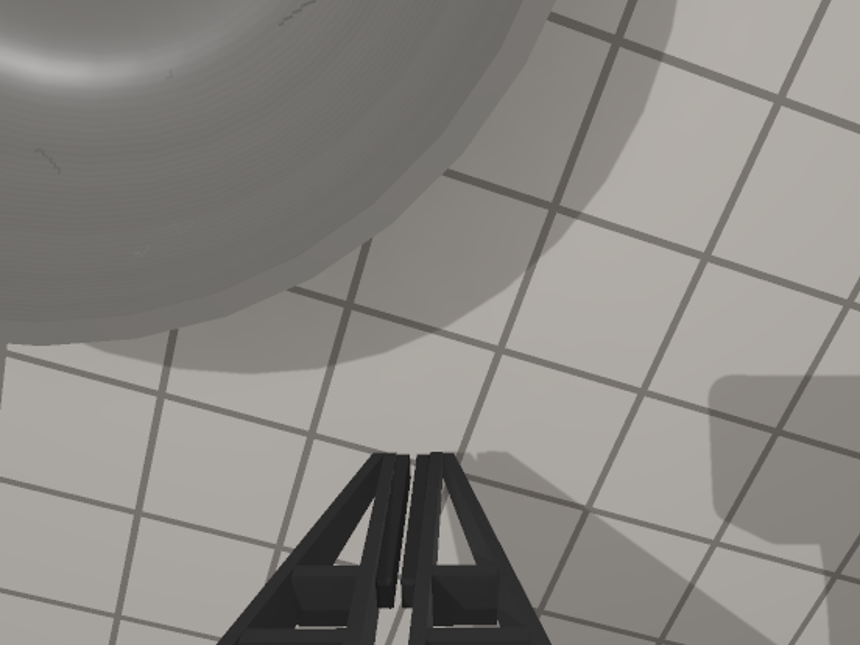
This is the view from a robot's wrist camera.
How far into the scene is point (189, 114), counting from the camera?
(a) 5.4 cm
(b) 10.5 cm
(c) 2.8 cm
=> (b) 10.5 cm
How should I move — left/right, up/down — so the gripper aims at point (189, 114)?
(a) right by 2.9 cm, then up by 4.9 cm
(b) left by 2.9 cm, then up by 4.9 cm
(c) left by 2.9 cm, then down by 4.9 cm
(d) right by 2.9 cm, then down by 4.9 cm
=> (b) left by 2.9 cm, then up by 4.9 cm
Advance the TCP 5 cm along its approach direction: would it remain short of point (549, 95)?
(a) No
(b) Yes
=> (a) No
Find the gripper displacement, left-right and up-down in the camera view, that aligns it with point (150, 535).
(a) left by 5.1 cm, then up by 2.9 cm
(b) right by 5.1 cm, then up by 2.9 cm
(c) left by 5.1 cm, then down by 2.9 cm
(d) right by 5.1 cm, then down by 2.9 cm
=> (c) left by 5.1 cm, then down by 2.9 cm
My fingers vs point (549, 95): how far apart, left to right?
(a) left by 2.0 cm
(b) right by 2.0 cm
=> (b) right by 2.0 cm
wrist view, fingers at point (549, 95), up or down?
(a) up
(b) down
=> (a) up
